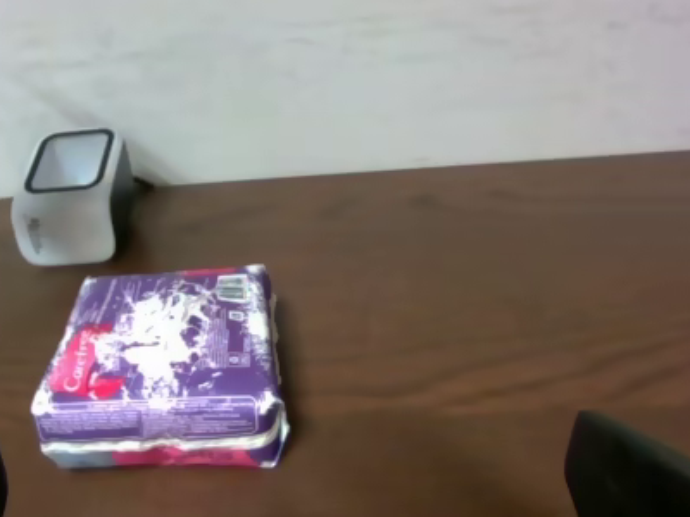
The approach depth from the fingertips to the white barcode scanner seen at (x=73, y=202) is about 37.8 cm.
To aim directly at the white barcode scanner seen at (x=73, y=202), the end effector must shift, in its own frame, down.
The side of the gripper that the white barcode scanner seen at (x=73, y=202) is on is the left.
